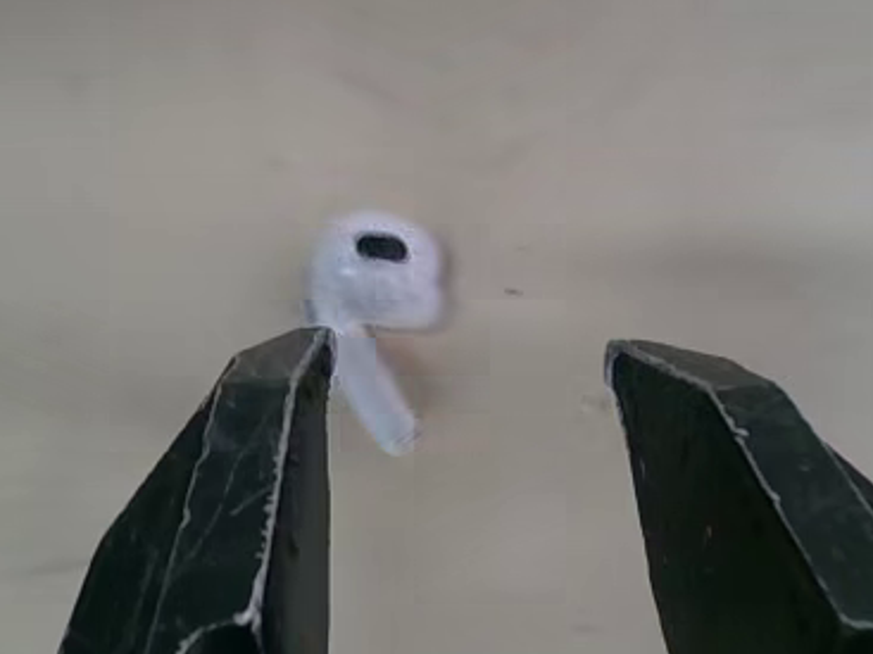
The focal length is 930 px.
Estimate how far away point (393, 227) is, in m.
0.112
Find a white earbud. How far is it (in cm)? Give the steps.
Location: (374, 272)
Edge pixels: (367, 430), (381, 214)
Apparent size = √((381 - 367)² + (430 - 214)²) = 216 px
Real size ≈ 2.6 cm
Depth = focal length · real size / apparent size = 930 · 2.6 / 216 = 11.2 cm
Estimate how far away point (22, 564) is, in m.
0.114
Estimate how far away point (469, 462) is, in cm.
10.8
